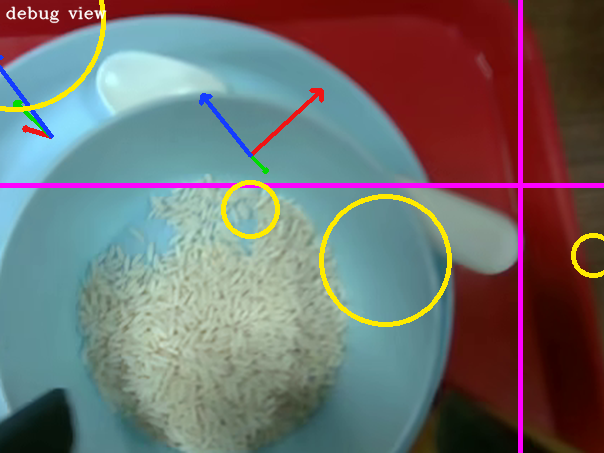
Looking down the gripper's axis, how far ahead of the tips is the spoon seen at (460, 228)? Still 2.8 inches.
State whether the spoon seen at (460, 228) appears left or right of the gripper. Right.
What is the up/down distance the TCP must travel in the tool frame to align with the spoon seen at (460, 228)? That's 0.4 inches up, gripper frame.
